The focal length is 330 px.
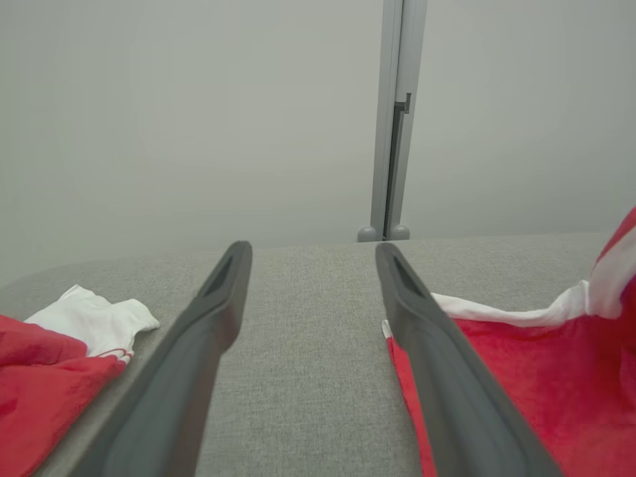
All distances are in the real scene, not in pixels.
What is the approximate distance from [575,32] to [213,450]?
0.747m

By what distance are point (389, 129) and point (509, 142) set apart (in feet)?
0.760

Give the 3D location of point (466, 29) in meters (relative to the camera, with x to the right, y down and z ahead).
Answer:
(0.239, -0.338, 0.499)

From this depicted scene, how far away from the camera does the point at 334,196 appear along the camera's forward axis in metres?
0.631

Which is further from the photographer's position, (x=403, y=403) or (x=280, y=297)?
(x=280, y=297)

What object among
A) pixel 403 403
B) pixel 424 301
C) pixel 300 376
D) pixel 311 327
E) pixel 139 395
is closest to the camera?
pixel 139 395

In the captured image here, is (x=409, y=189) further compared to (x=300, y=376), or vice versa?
(x=409, y=189)

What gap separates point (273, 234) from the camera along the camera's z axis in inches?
26.11

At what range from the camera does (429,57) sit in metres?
0.519

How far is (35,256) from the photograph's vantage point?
65.4 cm

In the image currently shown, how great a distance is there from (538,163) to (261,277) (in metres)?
0.598

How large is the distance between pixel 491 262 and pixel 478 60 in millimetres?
387

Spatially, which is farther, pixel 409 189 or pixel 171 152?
pixel 409 189

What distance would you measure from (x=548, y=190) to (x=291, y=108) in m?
0.542

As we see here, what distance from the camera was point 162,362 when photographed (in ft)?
0.217

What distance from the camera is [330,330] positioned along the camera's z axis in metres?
0.250

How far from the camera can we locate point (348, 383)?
0.209 metres

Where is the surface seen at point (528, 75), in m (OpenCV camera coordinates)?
(0.365, -0.283, 0.535)

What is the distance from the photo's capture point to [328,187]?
24.41 inches

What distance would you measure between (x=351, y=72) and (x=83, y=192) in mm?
529

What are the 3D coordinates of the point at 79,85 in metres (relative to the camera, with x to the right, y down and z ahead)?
(-0.386, -0.247, 0.508)

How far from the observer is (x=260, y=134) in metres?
0.563

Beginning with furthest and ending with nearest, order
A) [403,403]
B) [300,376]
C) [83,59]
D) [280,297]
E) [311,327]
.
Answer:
[83,59] > [280,297] > [311,327] > [300,376] > [403,403]
